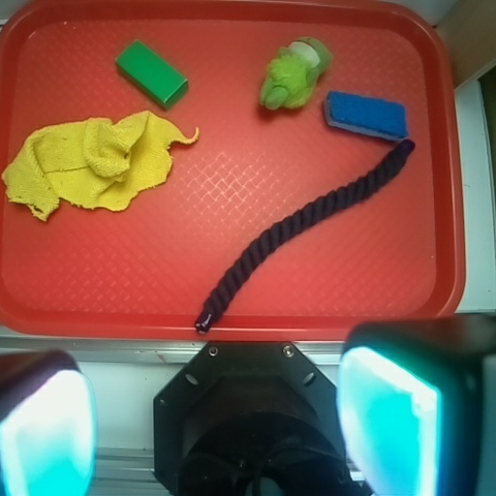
In the real world, how long is the green block near <153, 73>? Tell me briefly.
=> close to 6.3cm
Would the green block near <153, 73> go between two walls 1.4cm apart? Return a boolean.
=> false
Report the depth value at the green block near <153, 73>. Tell me briefly.
=> Somewhere near 27.5cm.
